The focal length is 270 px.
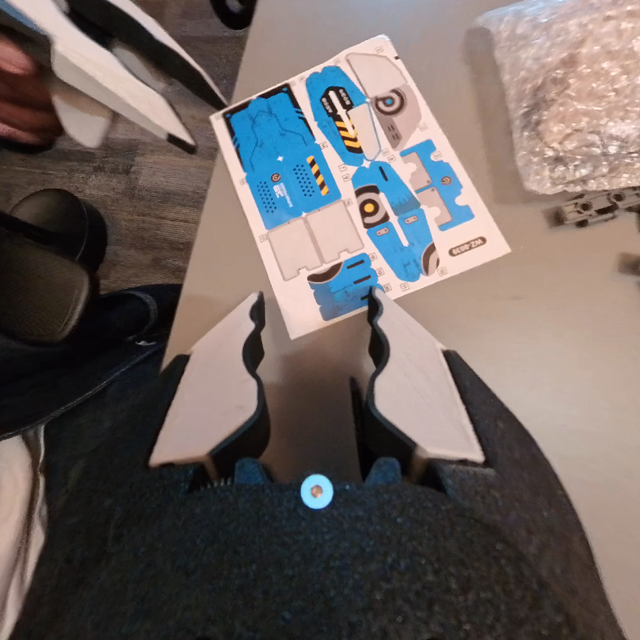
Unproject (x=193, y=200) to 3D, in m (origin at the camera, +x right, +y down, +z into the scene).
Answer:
(-0.461, -0.433, 0.977)

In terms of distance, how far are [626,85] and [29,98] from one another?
1.097ft

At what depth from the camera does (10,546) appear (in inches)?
7.77

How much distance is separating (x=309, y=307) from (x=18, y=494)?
276 mm

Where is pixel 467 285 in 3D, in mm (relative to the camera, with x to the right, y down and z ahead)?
(81, -19, 148)

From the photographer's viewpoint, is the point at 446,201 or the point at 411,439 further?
the point at 446,201

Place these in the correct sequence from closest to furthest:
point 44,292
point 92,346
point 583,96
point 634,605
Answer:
point 634,605 < point 583,96 < point 44,292 < point 92,346

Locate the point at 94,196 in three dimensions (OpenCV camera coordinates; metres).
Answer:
(-0.865, -0.476, 1.032)

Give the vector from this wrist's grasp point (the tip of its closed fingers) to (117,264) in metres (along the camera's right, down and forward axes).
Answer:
(-0.730, -0.186, 0.817)

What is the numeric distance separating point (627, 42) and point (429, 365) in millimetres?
197

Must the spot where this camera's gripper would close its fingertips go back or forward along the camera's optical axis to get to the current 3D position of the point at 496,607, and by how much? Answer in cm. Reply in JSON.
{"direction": "back", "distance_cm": 11.4}

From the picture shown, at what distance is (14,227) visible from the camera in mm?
786

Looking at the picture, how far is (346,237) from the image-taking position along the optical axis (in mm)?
161

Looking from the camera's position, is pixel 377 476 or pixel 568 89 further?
pixel 568 89

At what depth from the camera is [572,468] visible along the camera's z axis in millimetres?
128

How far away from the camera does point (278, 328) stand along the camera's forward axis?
157mm

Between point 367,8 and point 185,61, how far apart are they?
5.10 inches

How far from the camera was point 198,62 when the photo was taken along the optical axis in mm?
1077

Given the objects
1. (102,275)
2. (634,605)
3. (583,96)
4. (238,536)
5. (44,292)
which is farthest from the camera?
(102,275)

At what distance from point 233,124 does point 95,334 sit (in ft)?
0.704

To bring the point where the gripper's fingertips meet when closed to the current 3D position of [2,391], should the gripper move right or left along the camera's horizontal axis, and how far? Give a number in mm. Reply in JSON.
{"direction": "left", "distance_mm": 226}

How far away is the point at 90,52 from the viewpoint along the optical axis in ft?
0.438

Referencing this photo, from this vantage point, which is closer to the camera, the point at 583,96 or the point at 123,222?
the point at 583,96

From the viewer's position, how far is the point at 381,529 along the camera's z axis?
46 millimetres

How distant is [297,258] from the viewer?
0.534ft

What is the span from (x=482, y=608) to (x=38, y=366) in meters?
0.296

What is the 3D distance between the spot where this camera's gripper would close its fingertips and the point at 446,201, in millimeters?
92
